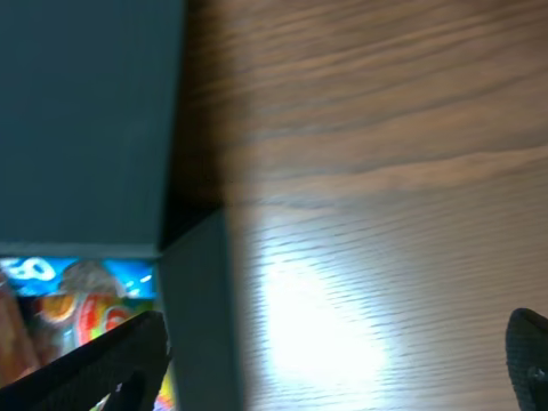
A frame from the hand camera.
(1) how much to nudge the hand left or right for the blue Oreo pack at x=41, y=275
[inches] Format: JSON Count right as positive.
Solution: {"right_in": -6.3}
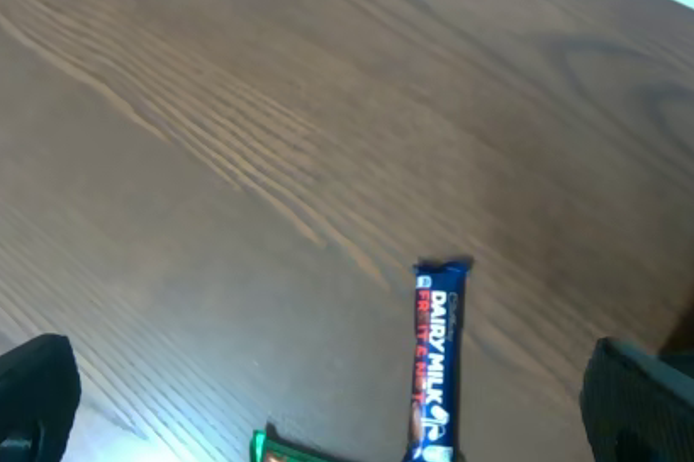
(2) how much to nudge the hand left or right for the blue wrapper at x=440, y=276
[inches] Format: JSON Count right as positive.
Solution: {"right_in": 3.2}
